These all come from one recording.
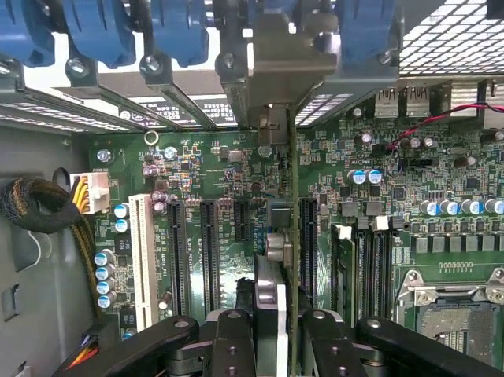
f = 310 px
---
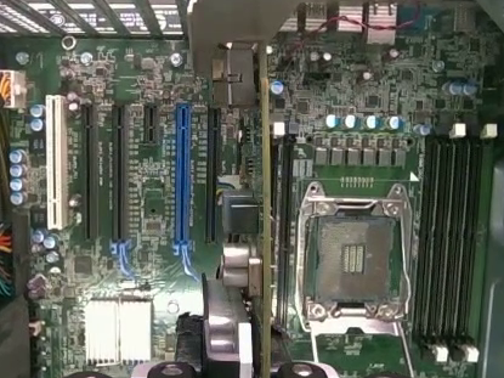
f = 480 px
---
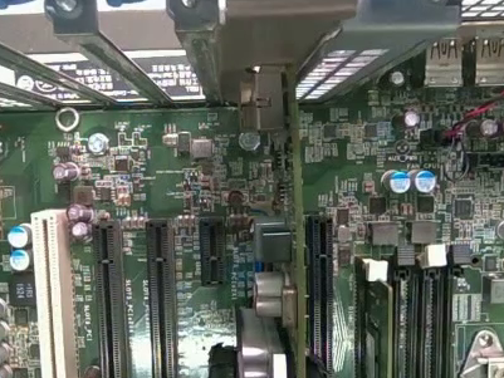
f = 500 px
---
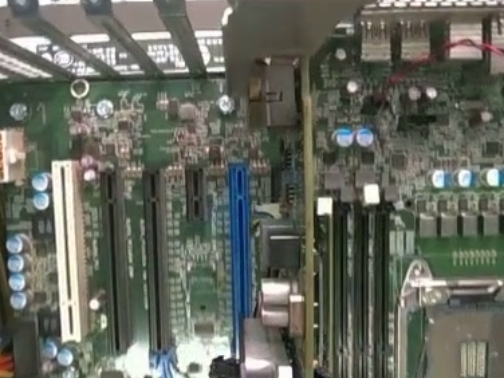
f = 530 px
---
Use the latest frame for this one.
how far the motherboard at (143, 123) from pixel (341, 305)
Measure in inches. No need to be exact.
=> Estimated: 5 in.
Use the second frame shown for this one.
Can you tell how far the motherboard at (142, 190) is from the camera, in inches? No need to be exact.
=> Its depth is about 12 in.
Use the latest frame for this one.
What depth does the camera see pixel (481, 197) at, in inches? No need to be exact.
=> 10 in or so.
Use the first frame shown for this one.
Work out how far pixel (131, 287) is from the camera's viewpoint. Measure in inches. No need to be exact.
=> 8 in, roughly.
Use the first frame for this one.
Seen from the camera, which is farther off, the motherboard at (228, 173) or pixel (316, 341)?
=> I'd go with the motherboard at (228, 173).
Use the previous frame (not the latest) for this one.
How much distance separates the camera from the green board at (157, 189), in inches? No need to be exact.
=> Looks like 8 in.
